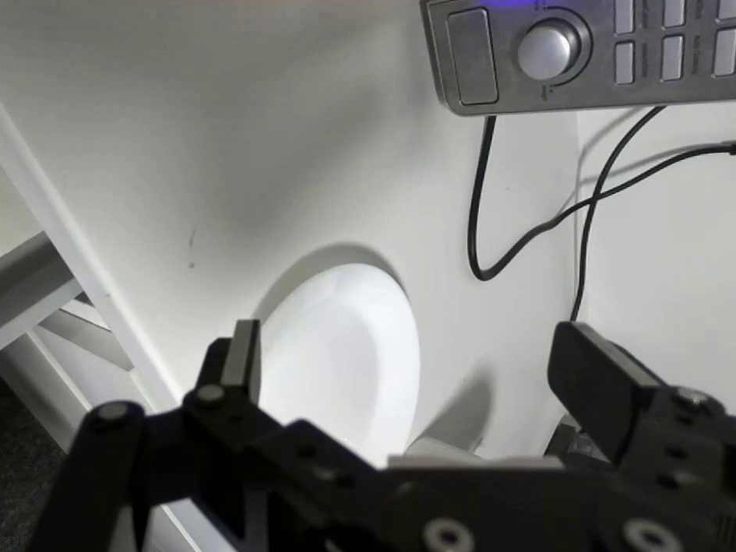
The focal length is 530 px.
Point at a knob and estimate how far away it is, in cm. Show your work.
Position in the image: (550, 43)
Edges: (530, 30), (568, 68)
Size in the image = √((568 - 530)² + (68 - 30)²) = 54 px
True size ≈ 3.1 cm
Depth = focal length · true size / size in the image = 530 · 3.1 / 54 = 30.4 cm
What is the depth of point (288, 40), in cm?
27.9
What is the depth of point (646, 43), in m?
0.280
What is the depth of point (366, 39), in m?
0.324
